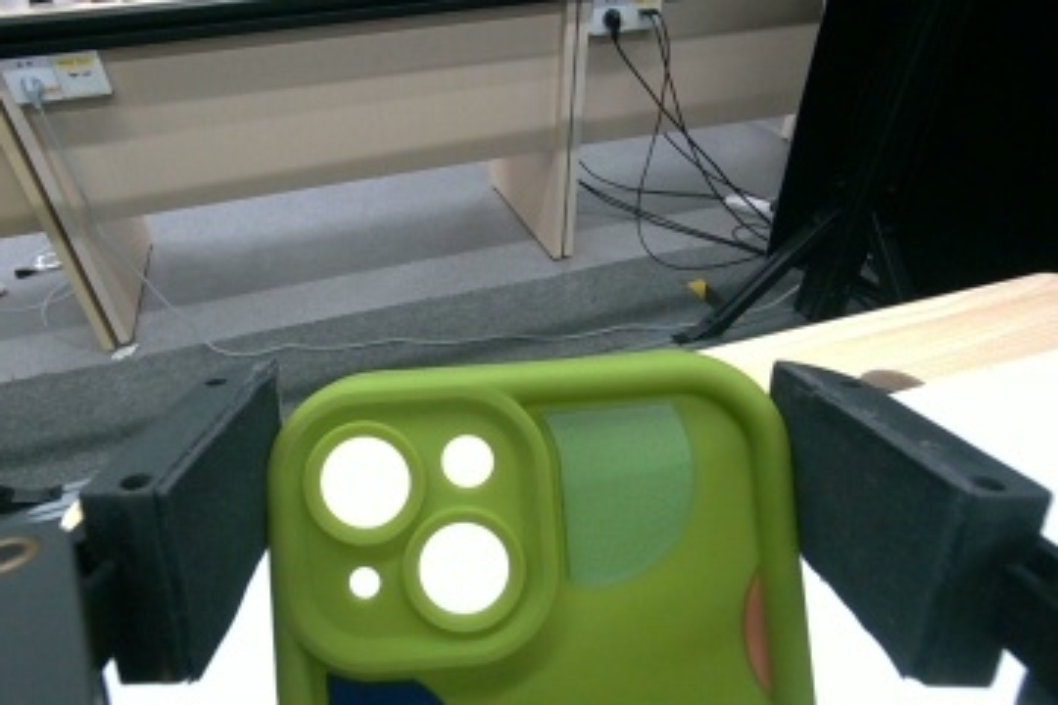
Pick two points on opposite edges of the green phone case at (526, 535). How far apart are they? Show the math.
Real size: about 7.3 cm
Opposite edges: (271, 546), (791, 524)
Size in the image = sqrt((791 - 271)^2 + (546 - 524)^2) = 520 px
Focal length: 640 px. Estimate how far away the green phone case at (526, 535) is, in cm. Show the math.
Distance = focal length * real size / size in the image = 640 * 7.3 / 520 = 9.0 cm
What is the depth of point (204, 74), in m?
1.32
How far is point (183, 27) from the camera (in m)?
0.82
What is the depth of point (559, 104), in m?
1.57
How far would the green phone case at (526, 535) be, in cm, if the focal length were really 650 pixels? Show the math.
Distance = focal length * real size / size in the image = 650 * 7.3 / 520 = 9.1 cm
